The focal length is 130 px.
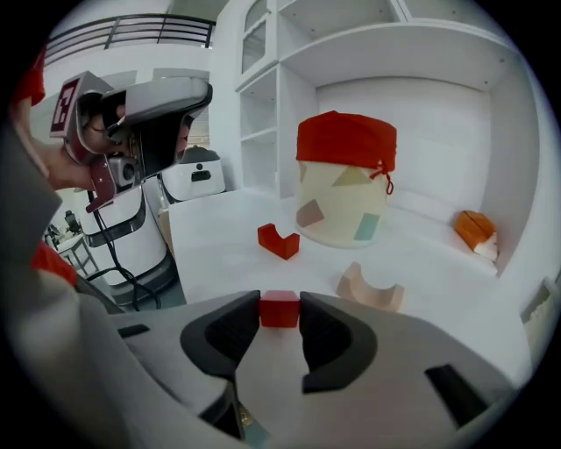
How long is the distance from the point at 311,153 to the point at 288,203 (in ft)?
0.836

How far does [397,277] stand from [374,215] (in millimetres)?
95

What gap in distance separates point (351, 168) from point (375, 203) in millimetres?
64

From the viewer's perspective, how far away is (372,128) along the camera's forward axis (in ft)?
0.404

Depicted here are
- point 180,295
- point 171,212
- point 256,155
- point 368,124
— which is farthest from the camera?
point 180,295

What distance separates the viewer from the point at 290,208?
0.380 m

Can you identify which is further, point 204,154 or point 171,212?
point 204,154

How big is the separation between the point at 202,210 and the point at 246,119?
1.552 ft

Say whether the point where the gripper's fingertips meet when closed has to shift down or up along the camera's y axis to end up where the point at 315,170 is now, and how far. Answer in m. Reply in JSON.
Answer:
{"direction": "up", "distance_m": 0.129}

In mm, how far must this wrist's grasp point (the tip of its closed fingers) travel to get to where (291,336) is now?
47

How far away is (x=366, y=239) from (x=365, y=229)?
0.079ft

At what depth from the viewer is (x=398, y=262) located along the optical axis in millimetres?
161

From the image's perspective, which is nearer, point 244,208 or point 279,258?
point 279,258

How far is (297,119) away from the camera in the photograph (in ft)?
1.329

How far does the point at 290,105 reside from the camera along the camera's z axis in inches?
14.31

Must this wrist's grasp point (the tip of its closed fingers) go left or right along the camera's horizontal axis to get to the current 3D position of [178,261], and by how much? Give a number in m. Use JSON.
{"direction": "left", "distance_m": 0.148}

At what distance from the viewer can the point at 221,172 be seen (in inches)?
42.47

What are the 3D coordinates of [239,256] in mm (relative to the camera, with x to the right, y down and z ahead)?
(-61, 49, 185)

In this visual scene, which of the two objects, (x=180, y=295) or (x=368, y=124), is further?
(x=180, y=295)

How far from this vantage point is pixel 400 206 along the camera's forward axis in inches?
14.80

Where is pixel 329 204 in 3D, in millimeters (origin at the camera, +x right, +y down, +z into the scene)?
(69, -27, 184)

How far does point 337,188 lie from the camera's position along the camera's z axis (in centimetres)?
16.9

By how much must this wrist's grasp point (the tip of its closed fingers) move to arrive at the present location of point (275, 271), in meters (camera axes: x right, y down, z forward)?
(-0.001, 0.008, 0.054)

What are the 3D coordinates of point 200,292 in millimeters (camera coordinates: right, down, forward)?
(-91, 78, 124)

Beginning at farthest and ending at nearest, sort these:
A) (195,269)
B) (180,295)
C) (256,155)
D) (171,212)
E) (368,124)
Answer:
(180,295), (256,155), (171,212), (195,269), (368,124)

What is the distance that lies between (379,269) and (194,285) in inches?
9.44

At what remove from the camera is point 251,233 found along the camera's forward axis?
0.809 feet
